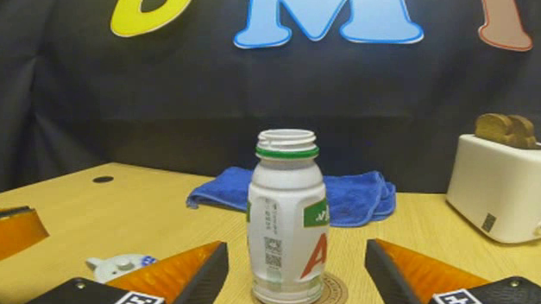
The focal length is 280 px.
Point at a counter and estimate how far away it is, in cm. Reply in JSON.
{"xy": [129, 200], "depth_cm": 45.5}
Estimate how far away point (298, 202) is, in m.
0.187
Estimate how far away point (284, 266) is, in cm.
19.7
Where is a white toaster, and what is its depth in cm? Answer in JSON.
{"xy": [509, 187], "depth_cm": 26.0}
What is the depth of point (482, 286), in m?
0.073
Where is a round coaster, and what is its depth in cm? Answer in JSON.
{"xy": [332, 300], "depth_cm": 22.3}
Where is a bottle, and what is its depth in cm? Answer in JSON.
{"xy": [286, 218], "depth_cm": 18.7}
